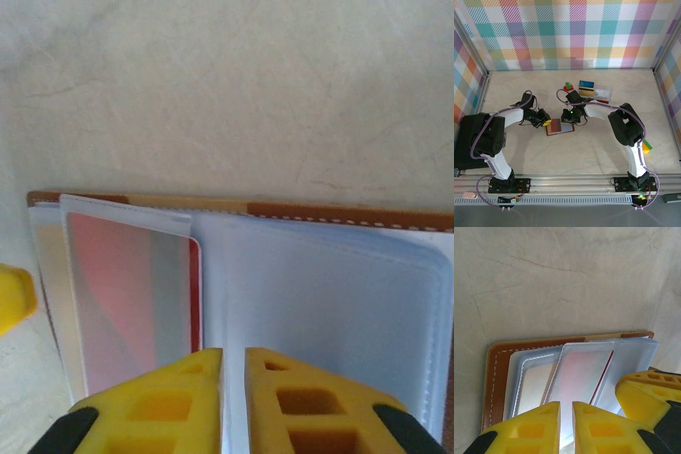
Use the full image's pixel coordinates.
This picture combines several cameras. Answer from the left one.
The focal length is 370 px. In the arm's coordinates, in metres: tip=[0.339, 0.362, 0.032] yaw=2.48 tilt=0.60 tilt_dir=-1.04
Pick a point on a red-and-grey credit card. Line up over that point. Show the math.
Red-and-grey credit card: pixel (128, 302)
Going straight down, the gripper lands at: (260, 341)
Error right in the image ≈ -0.051 m
Error up in the image ≈ -0.001 m
Image right, in the arm's axes = (cos(yaw), sin(yaw)) = (cos(2.48), sin(2.48)) = (-0.789, 0.614)
Image up, in the arm's axes = (-sin(yaw), cos(yaw)) = (-0.614, -0.789)
Move = error right × image right + error up × image up = -0.051 × (-0.789, 0.614) + (-0.001) × (-0.614, -0.789) = (0.041, -0.031) m
New position = tip + move = (0.339, 0.362) + (0.041, -0.031) = (0.380, 0.331) m
Distance to move = √(0.041² + (-0.031)²) = 0.051 m
Lined up to begin with (within 0.02 m)? 0.051 ≥ 0.02, so no
